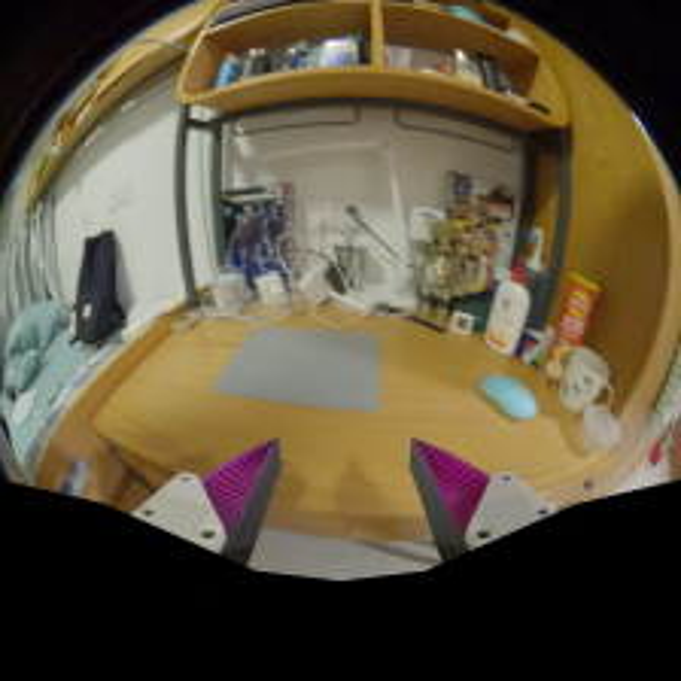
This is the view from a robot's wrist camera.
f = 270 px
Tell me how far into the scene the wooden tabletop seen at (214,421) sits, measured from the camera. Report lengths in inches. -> Approximately 12.9 in.
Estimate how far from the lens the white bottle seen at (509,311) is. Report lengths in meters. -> Maybe 0.438 m.
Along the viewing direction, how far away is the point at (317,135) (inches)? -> Roughly 21.7 in from the viewpoint.
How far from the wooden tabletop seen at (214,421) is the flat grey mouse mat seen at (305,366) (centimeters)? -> Straight line: 17.8 cm.
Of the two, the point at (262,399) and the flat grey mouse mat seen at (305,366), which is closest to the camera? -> Pretty sure it's the point at (262,399).
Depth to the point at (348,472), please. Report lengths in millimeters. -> That's 274 mm.
